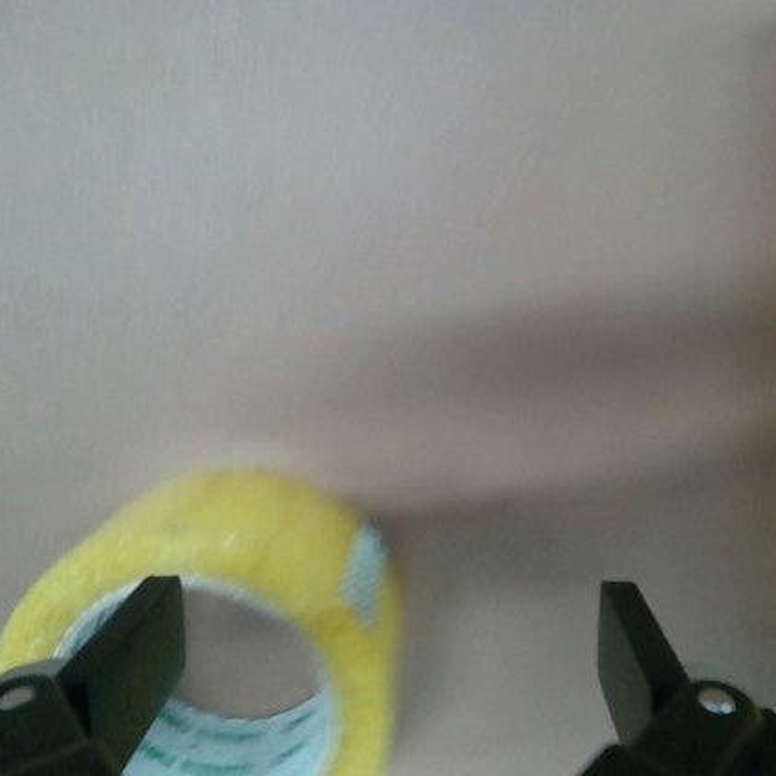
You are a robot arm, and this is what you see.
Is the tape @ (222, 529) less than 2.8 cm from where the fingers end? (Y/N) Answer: N
